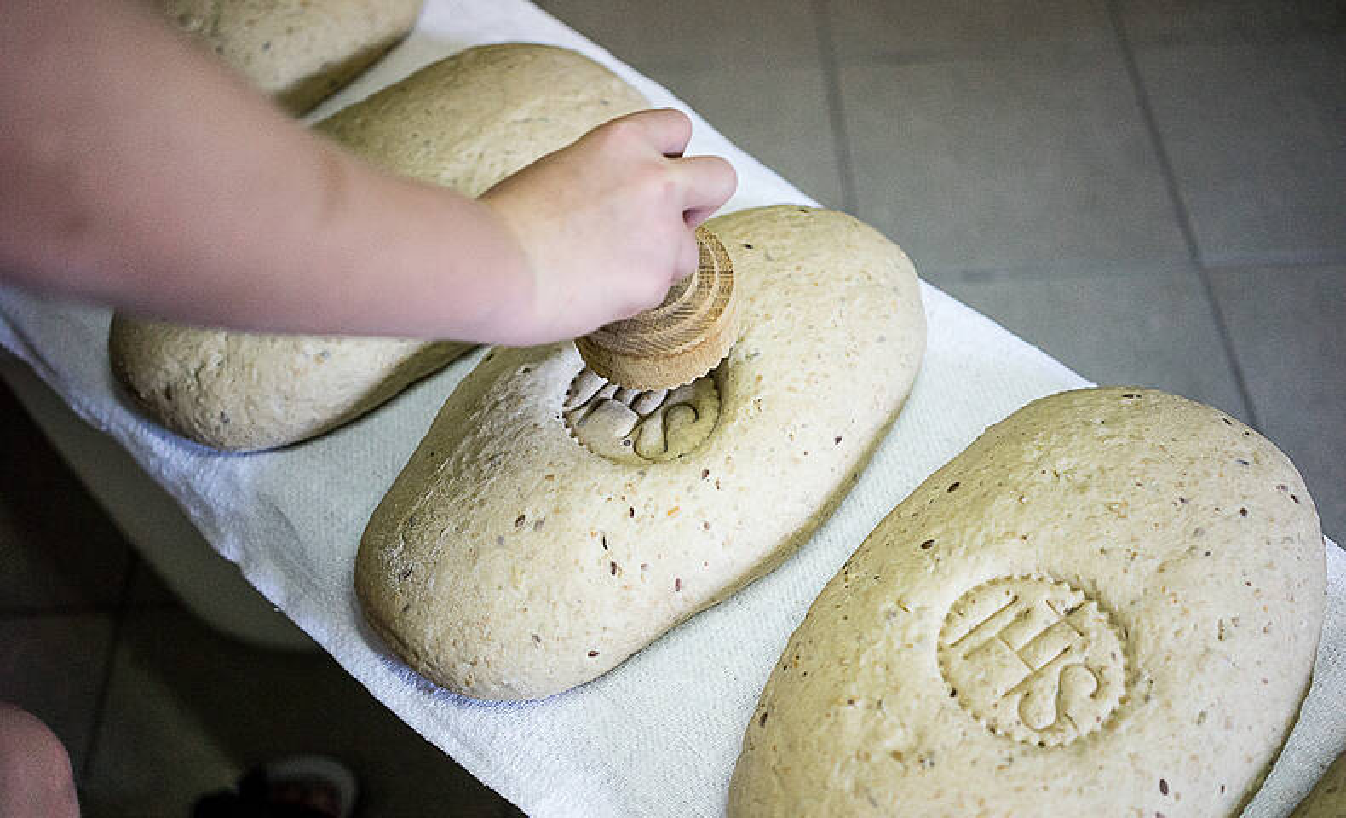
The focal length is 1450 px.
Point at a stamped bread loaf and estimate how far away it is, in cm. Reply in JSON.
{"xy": [641, 472], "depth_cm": 61.2}
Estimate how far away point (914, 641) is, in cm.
56.7
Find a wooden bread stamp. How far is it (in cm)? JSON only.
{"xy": [672, 329], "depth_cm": 55.2}
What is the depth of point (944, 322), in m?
0.738
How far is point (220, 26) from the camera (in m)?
0.803
